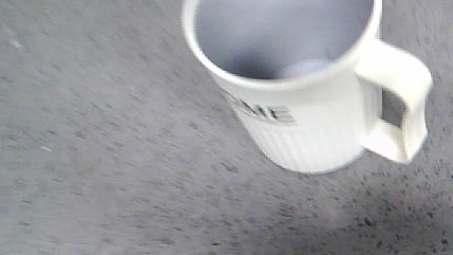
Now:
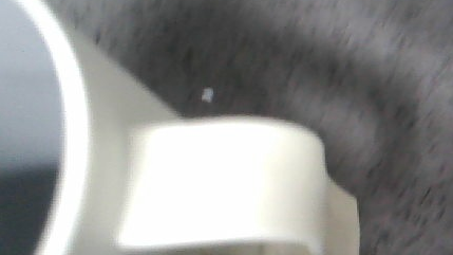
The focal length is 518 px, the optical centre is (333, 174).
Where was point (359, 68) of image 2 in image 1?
out of view
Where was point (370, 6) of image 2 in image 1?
out of view
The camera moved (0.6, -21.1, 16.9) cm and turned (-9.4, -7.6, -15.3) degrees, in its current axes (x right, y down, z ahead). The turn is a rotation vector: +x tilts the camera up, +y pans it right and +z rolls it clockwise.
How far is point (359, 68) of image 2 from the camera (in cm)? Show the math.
Same point in image 1: out of view, so can't triangulate
Depth by eye ≈ 17.9 cm
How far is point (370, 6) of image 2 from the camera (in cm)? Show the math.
Same point in image 1: out of view, so can't triangulate
Depth by eye ≈ 18.4 cm
